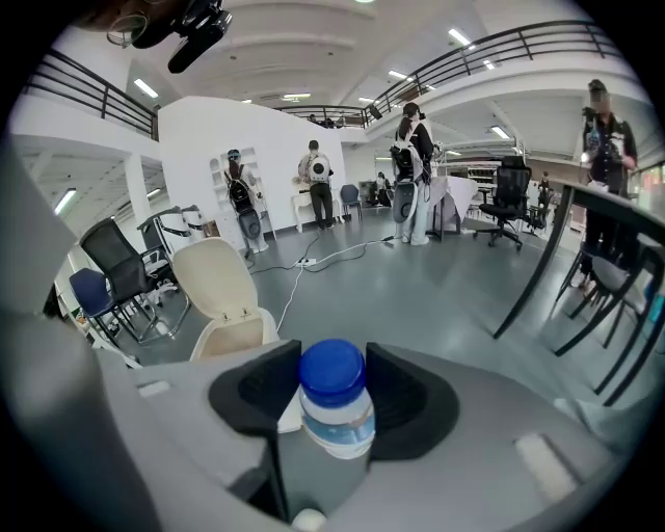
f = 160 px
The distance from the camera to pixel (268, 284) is 136cm.
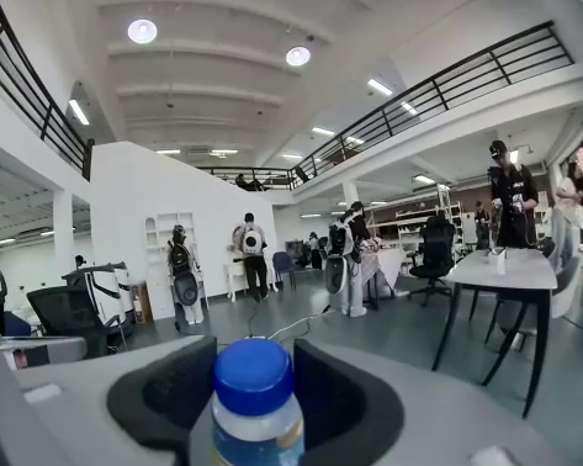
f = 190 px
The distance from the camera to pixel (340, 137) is 477cm.
